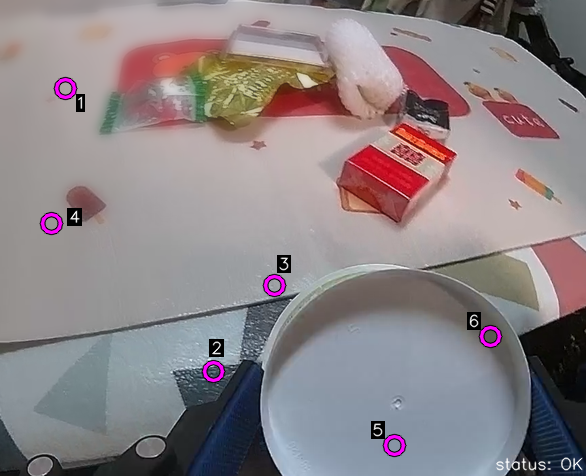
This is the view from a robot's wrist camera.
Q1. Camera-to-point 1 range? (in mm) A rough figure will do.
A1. 351

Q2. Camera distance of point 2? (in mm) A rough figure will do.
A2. 205

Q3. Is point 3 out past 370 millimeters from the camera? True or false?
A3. False

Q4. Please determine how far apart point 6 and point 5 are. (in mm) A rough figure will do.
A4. 39

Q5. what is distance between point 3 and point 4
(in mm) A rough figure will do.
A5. 158

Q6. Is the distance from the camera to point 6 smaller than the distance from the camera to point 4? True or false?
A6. True

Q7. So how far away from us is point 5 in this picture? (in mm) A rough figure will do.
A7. 96

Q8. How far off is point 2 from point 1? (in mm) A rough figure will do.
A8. 318

